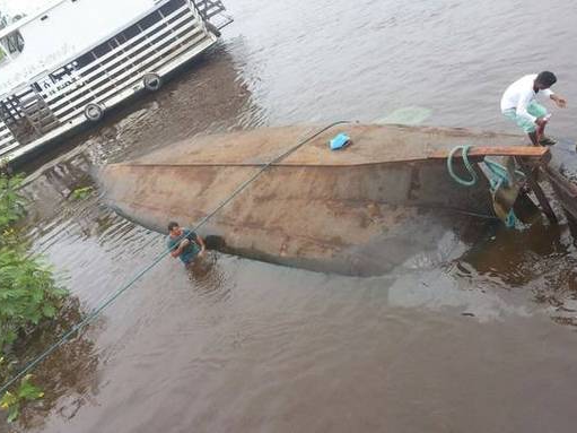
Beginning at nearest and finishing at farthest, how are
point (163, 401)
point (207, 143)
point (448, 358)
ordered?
point (448, 358) < point (163, 401) < point (207, 143)

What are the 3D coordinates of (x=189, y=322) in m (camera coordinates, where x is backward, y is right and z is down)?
(-8.56, -1.59, 1.70)

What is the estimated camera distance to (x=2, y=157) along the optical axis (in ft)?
71.2

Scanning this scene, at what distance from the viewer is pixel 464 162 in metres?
6.63

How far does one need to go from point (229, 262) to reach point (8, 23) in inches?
851

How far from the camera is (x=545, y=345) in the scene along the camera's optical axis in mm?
5471

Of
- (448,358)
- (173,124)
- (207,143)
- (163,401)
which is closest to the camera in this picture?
(448,358)

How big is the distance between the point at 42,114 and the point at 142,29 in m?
5.41

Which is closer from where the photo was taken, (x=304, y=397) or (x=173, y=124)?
(x=304, y=397)

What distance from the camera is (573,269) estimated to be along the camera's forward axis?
617cm

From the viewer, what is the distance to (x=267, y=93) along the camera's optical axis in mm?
18164

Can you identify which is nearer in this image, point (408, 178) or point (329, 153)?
point (408, 178)

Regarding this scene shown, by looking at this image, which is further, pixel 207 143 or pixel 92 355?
pixel 207 143

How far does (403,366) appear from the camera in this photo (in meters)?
6.02

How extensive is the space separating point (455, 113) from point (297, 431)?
26.6 ft

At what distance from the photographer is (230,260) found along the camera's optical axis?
9528 millimetres

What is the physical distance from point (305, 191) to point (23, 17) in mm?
20911

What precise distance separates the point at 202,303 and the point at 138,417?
2256mm

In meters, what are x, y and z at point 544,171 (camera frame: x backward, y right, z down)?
(-6.07, 2.95, -0.52)

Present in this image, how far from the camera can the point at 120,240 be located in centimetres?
1235

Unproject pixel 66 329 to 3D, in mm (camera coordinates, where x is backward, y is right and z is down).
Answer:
(-9877, -4078, 2073)

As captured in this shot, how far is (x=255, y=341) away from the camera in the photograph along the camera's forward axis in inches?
293

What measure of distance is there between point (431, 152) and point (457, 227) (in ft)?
4.02
